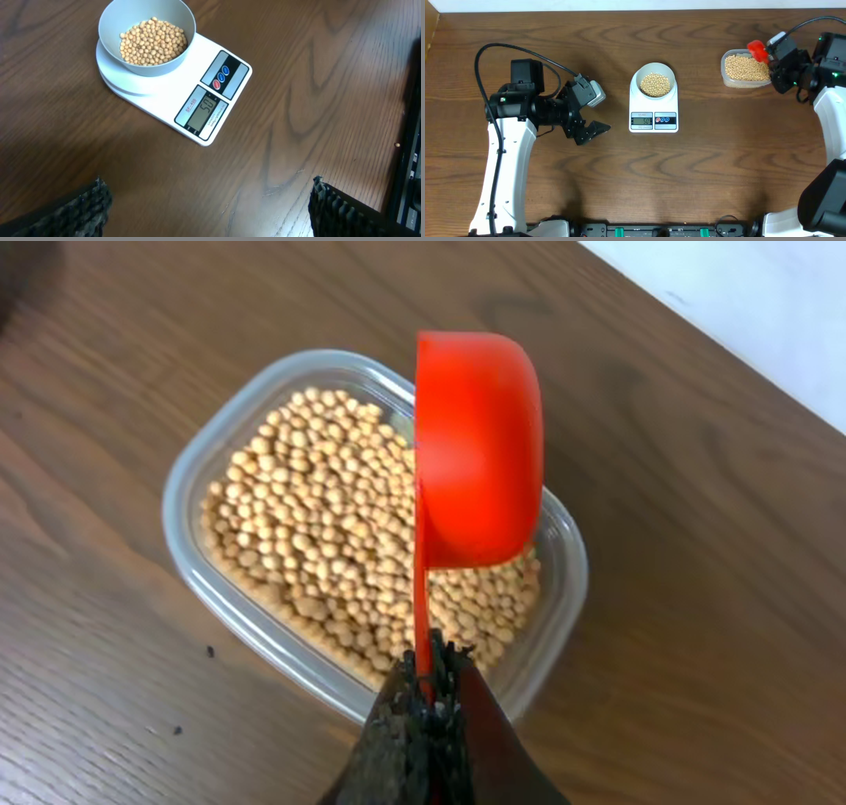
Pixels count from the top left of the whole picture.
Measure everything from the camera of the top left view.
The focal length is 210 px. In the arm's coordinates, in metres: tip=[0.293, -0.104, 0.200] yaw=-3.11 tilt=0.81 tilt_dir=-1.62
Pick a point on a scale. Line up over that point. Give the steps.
Scale: at (217, 99)
Going straight down, the gripper lands at: (198, 196)
Gap right in the image ≈ 0.023 m
Gap up in the image ≈ 0.137 m
Image right, in the arm's axes = (cos(yaw), sin(yaw)) = (cos(-3.11), sin(-3.11)) = (-1.000, -0.032)
Image up, in the arm's axes = (-sin(yaw), cos(yaw)) = (0.032, -1.000)
Move = gap right × image right + gap up × image up = 0.023 × (-1.000, -0.032) + 0.137 × (0.032, -1.000) = (-0.019, -0.138) m
Goal = tip + move = (0.293, -0.104) + (-0.019, -0.138) = (0.274, -0.242) m
Distance to move = √((-0.019)² + (-0.138)²) = 0.139 m
Already lined up (within 0.02 m)? 0.139 ≥ 0.02, so no
